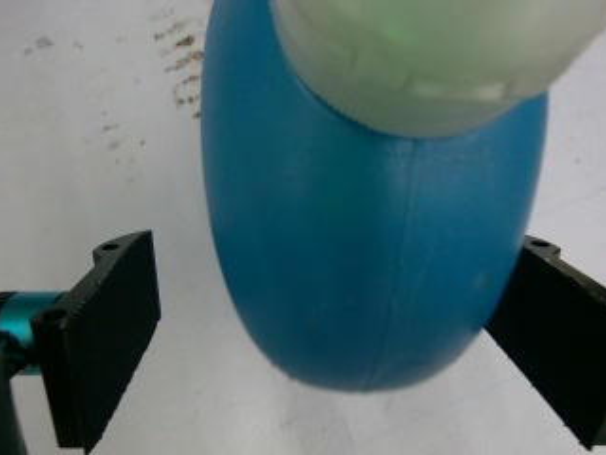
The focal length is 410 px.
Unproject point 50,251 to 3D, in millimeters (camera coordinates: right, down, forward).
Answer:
(-131, 12, 203)

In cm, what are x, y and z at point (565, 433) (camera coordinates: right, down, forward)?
(13.1, 10.3, 21.6)

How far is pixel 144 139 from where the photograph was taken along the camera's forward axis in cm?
21.9

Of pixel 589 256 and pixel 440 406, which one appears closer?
pixel 440 406

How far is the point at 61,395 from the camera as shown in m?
0.063

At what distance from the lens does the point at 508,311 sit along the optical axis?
96mm

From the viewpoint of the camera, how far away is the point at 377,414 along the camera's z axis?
0.207m

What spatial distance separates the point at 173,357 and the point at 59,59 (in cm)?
17.6

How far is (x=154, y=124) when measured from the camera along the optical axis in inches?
8.69

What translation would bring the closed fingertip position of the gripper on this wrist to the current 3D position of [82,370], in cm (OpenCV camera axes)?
(-3.7, 1.7, -4.7)

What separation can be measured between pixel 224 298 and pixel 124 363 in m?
0.128

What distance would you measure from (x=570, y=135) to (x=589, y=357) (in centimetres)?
21.4

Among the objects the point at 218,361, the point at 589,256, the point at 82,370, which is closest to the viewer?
the point at 82,370

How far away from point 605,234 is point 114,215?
266 millimetres

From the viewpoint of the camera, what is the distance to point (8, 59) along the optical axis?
0.716 ft

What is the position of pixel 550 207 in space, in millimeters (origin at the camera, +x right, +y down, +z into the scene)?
(136, -11, 236)

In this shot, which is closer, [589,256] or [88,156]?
[88,156]

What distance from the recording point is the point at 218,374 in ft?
0.661

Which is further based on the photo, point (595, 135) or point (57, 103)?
point (595, 135)

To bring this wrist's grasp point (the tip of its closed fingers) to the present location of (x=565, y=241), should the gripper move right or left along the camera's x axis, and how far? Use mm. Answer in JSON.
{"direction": "right", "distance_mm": 142}

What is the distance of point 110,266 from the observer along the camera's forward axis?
0.078 m

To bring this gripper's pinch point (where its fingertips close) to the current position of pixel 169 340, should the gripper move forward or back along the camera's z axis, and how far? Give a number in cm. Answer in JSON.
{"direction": "forward", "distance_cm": 8.9}

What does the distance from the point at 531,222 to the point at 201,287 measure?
7.13 inches

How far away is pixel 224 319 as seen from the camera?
206 millimetres

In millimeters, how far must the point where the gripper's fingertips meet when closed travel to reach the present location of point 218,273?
109

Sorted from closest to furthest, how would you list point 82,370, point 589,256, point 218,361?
1. point 82,370
2. point 218,361
3. point 589,256
